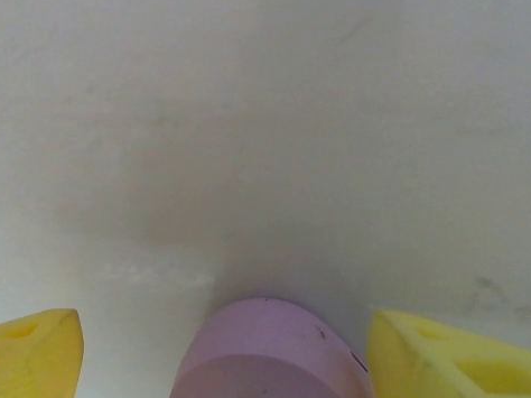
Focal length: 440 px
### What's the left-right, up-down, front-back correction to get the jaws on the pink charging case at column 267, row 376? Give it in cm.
0.9cm right / 0.5cm down / 0.7cm back

